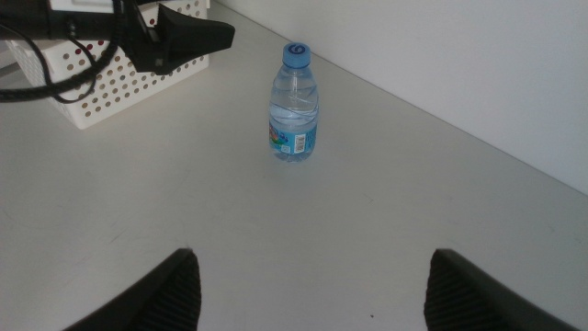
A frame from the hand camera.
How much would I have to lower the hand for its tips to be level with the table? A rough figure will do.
12 inches.
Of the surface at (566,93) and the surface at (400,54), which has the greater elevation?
The surface at (566,93).
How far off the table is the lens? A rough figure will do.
17 inches.
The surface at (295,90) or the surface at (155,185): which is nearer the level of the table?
The surface at (155,185).
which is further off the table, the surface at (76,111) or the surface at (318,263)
The surface at (76,111).
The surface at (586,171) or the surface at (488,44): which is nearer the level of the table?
The surface at (586,171).
